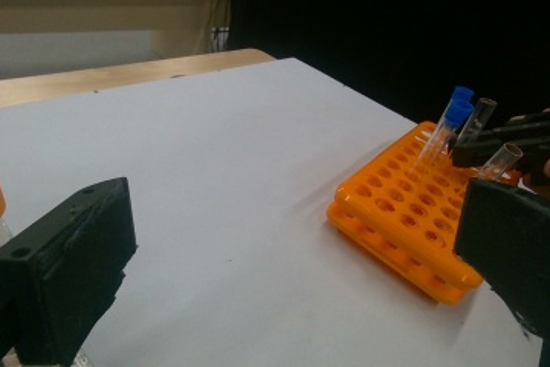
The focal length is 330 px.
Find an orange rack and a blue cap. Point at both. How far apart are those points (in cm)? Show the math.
Orange rack: pixel (396, 207), depth ≈ 27.8 cm
Blue cap: pixel (460, 109), depth ≈ 25.9 cm
Offset in the image plane ≈ 8.9 cm
Depth offset = 27.8 − 25.9 = 1.9 cm
Distance = √(offset in the image plane² + depth offset²) = √(8.9² + 1.9²) = 9.1 cm
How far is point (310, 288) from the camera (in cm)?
25.6
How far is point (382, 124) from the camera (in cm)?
51.0
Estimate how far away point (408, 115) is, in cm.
113.0
